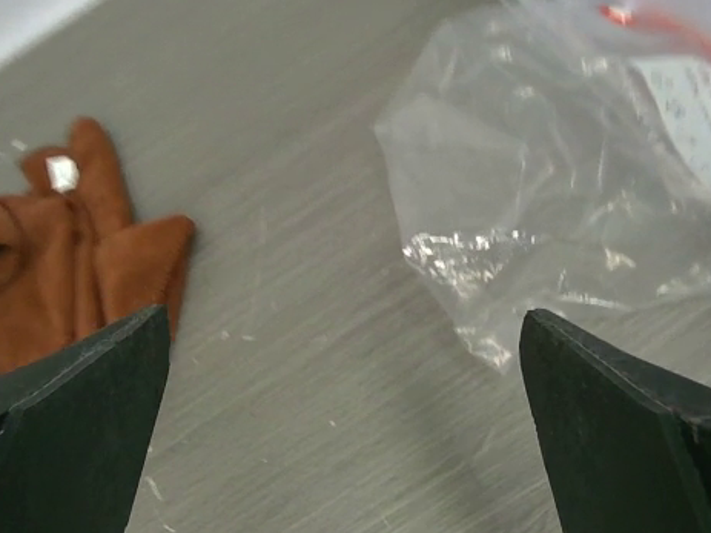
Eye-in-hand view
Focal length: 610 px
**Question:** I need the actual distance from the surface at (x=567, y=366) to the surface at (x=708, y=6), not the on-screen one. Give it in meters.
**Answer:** 0.322 m

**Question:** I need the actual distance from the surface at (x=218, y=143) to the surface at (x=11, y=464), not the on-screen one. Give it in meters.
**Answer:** 0.402 m

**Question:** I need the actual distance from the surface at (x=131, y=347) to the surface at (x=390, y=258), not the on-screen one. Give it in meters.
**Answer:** 0.276 m

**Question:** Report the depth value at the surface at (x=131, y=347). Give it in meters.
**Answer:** 0.125 m

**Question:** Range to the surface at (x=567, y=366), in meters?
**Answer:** 0.119 m

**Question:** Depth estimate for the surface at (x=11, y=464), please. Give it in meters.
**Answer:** 0.082 m

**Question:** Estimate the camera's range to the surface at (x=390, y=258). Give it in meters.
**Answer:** 0.391 m

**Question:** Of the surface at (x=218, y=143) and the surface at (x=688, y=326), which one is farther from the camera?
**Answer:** the surface at (x=218, y=143)

